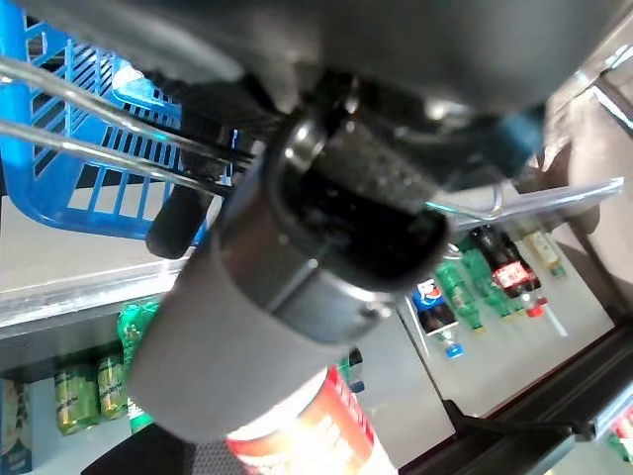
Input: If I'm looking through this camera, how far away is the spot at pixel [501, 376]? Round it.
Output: 30 inches
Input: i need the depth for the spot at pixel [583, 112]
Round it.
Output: 45 inches
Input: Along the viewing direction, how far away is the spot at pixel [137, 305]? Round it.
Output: 15 inches
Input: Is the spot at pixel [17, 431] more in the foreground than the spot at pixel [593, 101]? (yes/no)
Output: yes
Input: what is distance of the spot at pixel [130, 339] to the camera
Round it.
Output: 15 inches
